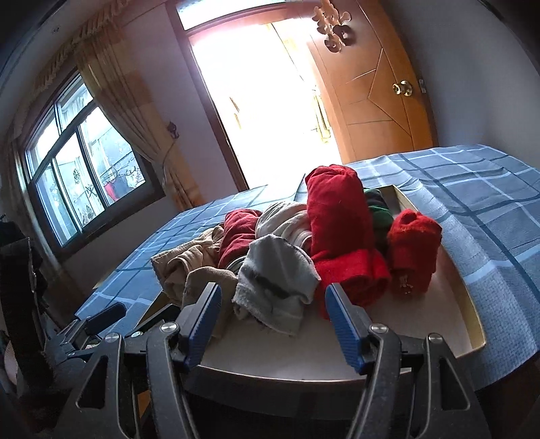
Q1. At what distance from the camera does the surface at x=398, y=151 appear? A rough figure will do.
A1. roughly 748 millimeters

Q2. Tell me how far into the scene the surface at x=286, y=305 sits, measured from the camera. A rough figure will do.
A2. roughly 156 millimeters

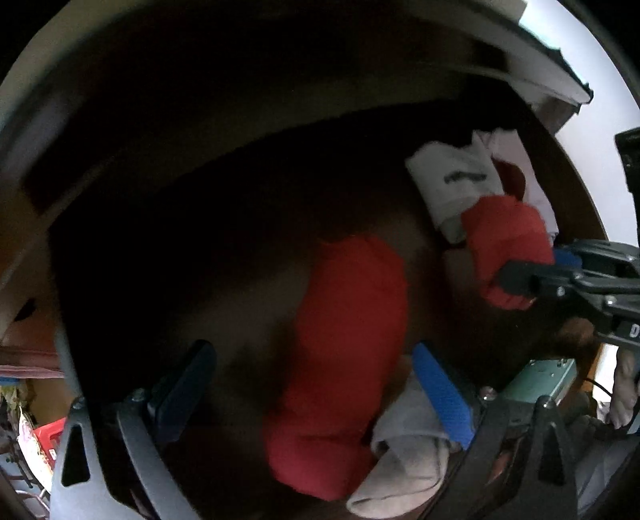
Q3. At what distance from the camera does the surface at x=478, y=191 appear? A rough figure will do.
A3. roughly 120 millimeters

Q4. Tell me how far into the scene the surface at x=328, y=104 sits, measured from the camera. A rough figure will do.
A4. roughly 185 millimeters

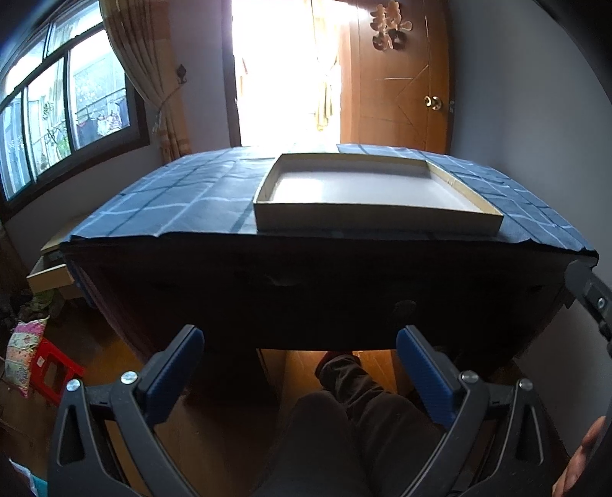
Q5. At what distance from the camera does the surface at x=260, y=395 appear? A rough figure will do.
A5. roughly 772 millimeters

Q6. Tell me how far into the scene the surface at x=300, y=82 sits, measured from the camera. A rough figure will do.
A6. roughly 1734 millimeters

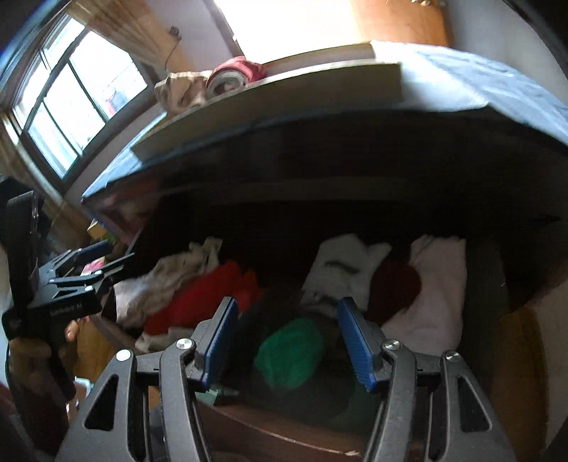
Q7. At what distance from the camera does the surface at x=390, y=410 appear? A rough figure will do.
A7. roughly 44 millimeters

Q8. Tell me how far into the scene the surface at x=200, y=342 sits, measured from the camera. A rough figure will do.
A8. roughly 76 millimeters

